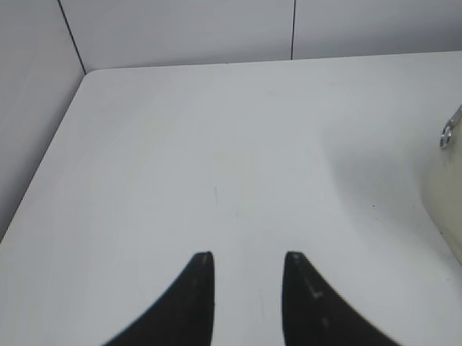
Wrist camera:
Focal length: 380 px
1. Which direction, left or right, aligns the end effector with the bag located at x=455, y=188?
right
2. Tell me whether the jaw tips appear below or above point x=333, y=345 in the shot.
above
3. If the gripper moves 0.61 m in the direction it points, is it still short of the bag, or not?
no
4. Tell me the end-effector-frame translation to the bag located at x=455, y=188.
0.213 m right, then 0.077 m down, then 0.259 m forward
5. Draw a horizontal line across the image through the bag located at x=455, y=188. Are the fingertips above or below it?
below
